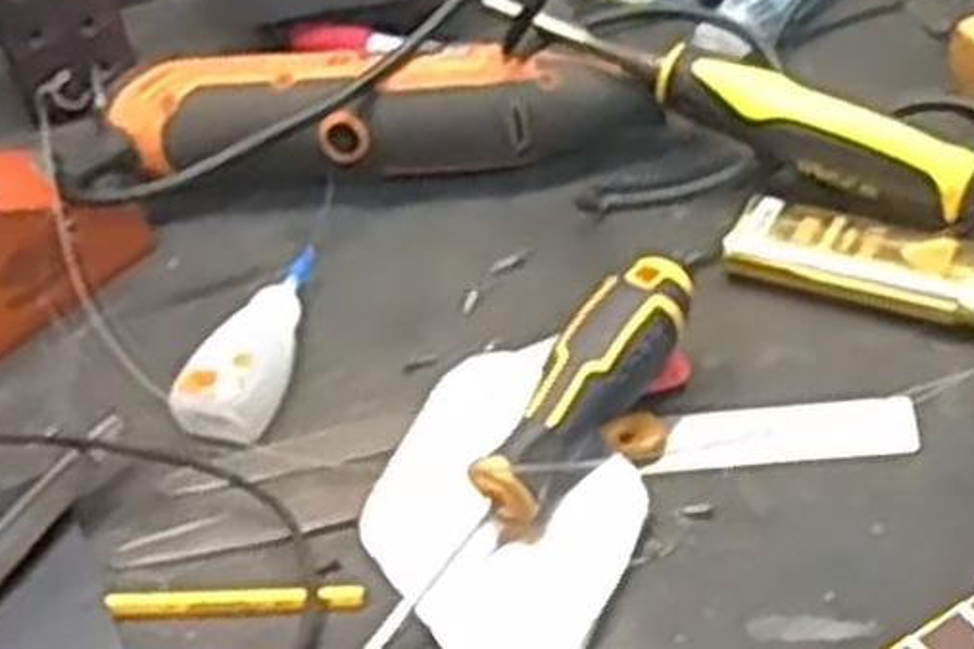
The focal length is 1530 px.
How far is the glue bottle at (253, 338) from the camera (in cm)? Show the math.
Edges: (308, 248), (202, 440)
Physical size ≈ 8.1 cm
Apparent size = √((308 − 202)² + (440 − 248)²) = 219 px
Distance = focal length × physical size ÷ apparent size = 1530 × 8.1 ÷ 219 = 56.6 cm
